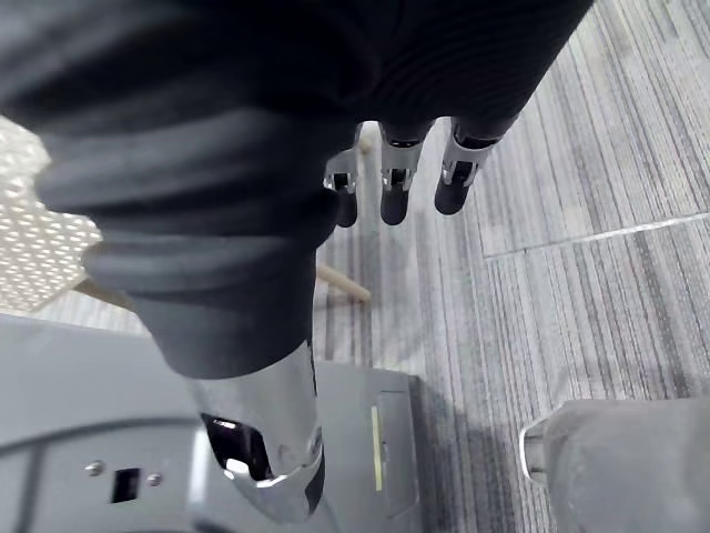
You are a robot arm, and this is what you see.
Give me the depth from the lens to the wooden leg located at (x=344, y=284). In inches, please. 22.4
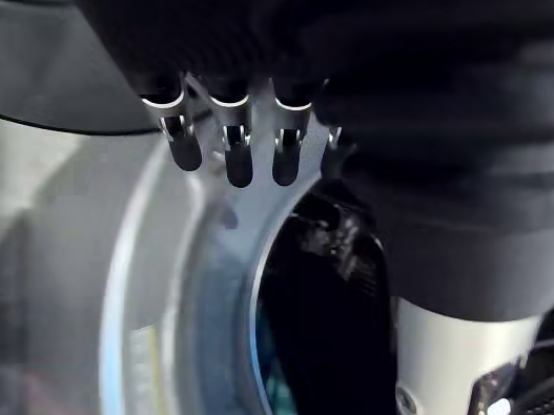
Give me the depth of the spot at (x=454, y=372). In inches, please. 2.5
